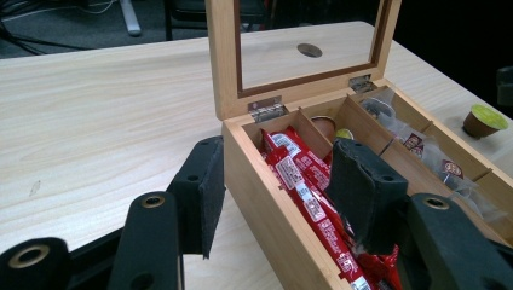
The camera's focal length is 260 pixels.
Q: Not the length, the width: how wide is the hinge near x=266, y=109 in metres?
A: 0.019 m.
